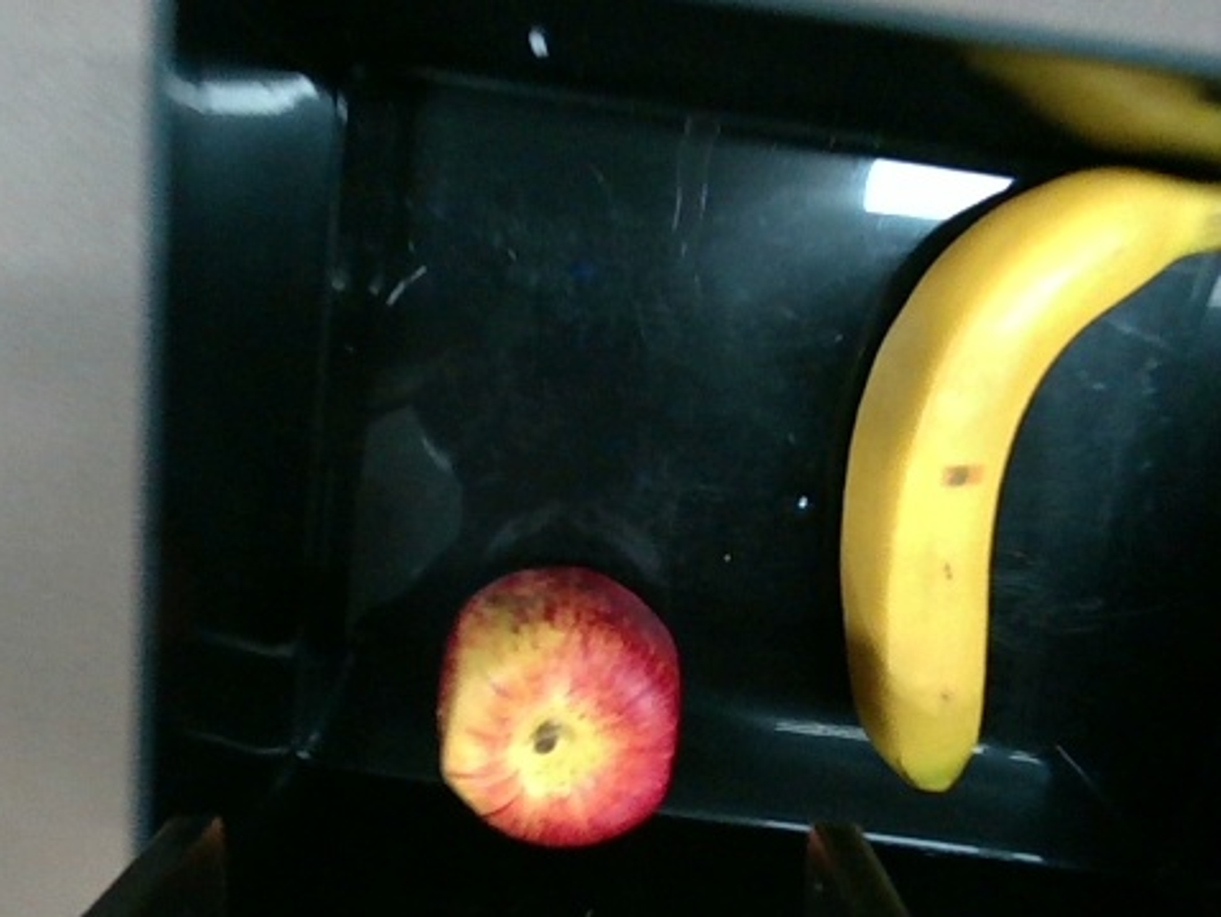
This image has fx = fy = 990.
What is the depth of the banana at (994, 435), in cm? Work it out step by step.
Real size: about 15.4 cm
Opposite edges: (851, 672), (1154, 174)
Size in pixels = sqrt((1154 - 851)^2 + (672 - 174)^2) = 583 px
Depth = focal length * real size / size in pixels = 990 * 15.4 / 583 = 26.2 cm
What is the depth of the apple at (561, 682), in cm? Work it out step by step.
Real size: about 7.4 cm
Opposite edges: (543, 845), (574, 568)
Size in pixels = sqrt((574 - 543)^2 + (845 - 568)^2) = 279 px
Depth = focal length * real size / size in pixels = 990 * 7.4 / 279 = 26.3 cm
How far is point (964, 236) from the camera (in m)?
0.263
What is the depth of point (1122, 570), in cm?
30.4
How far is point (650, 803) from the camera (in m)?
0.260
